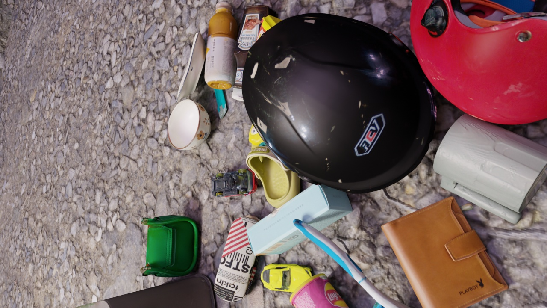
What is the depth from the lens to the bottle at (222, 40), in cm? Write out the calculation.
Edges: (223, 1), (219, 89)
Physical size across the line of sight ≈ 19.4 cm
Apparent size = sqrt((223 - 219)^2 + (89 - 1)^2) = 88 px
Focal length ≈ 390 px
Depth = focal length * physical size / apparent size = 390 * 19.4 / 88 = 86.0 cm
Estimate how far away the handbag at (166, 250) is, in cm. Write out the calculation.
Edges: (169, 215), (169, 277)
Physical size across the line of sight ≈ 13.3 cm
Apparent size = 277 - 215 = 62 px
Depth = focal length * physical size / apparent size = 390 * 13.3 / 62 = 83.7 cm
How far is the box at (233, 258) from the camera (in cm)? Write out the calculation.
Edges: (251, 215), (227, 301)
Physical size across the line of sight ≈ 17.1 cm
Apparent size = sqrt((251 - 227)^2 + (301 - 215)^2) = 89 px
Depth = focal length * physical size / apparent size = 390 * 17.1 / 89 = 74.9 cm
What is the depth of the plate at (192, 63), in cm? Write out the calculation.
Edges: (199, 32), (178, 102)
Physical size across the line of sight ≈ 16.7 cm
Apparent size = sqrt((199 - 178)^2 + (102 - 32)^2) = 73 px
Depth = focal length * physical size / apparent size = 390 * 16.7 / 73 = 89.2 cm
